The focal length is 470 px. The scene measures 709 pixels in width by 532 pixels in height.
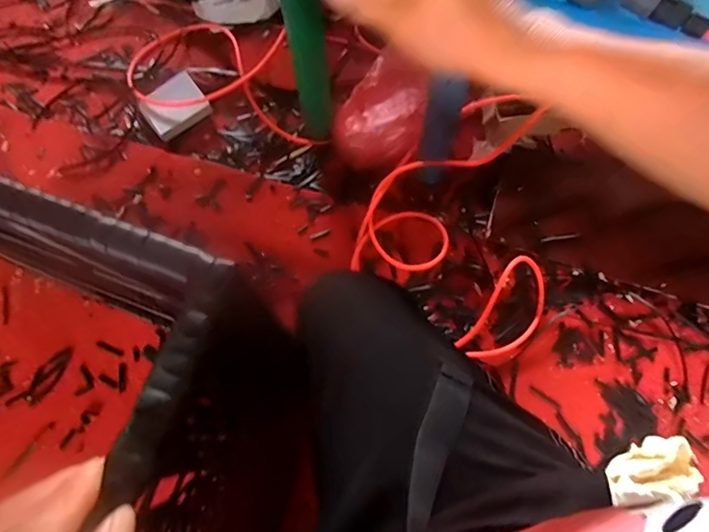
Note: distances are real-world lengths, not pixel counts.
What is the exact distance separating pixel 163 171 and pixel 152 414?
840 millimetres

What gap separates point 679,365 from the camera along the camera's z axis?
0.815 metres

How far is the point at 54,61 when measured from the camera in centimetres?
106.5

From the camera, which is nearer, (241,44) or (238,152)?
(238,152)

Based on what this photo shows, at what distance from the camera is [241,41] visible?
1077 millimetres

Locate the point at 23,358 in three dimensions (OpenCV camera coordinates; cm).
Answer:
(-59.7, 16.7, 84.3)

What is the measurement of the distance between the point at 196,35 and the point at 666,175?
1.065 meters

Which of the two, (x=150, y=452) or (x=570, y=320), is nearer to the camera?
(x=150, y=452)

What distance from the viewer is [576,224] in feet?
3.253

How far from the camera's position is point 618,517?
22.9 centimetres

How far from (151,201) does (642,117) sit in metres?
0.873

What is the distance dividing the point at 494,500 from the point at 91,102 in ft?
3.555

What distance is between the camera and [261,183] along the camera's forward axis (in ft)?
3.065

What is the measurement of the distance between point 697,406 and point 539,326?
0.289 meters

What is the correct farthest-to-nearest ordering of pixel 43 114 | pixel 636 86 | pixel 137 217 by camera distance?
pixel 43 114 → pixel 137 217 → pixel 636 86

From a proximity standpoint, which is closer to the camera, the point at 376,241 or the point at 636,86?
the point at 636,86

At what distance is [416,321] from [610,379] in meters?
0.524

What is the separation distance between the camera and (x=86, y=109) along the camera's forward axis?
3.309ft

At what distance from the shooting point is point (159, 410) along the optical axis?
199mm

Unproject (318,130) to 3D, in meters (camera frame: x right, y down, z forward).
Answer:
(-0.074, -0.276, 0.951)

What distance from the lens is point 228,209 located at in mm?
914

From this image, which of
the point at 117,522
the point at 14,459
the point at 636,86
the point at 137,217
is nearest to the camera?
the point at 117,522

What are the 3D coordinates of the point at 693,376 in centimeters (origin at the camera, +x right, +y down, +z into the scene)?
(58.9, 19.1, 81.3)
